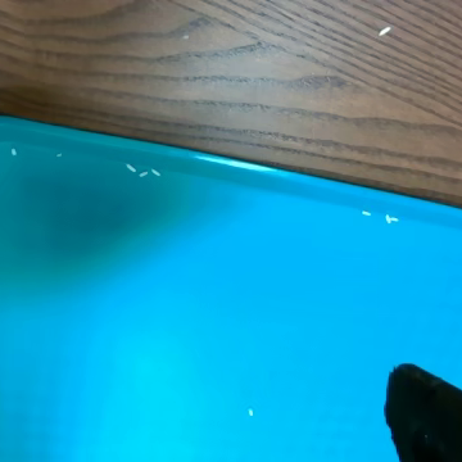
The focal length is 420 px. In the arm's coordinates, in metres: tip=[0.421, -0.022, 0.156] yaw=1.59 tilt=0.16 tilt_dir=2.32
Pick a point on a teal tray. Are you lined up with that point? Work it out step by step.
Teal tray: at (193, 303)
Going straight down, the gripper lands at: (155, 197)
Gap right in the picture ≈ 0.024 m
Gap up in the picture ≈ -0.072 m
Picture right, in the arm's axes = (cos(yaw), sin(yaw)) = (cos(1.59), sin(1.59)) = (-0.019, 1.000)
Picture up, in the arm's axes = (-sin(yaw), cos(yaw)) = (-1.000, -0.019)
Move = gap right × picture right + gap up × picture up = 0.024 × (-0.019, 1.000) + (-0.072) × (-1.000, -0.019) = (0.072, 0.025) m
Target = tip + move = (0.421, -0.022) + (0.072, 0.025) = (0.493, 0.003) m
Distance to move = √(0.072² + 0.025²) = 0.076 m
Lined up (within 0.02 m)? 0.076 ≥ 0.02, so no
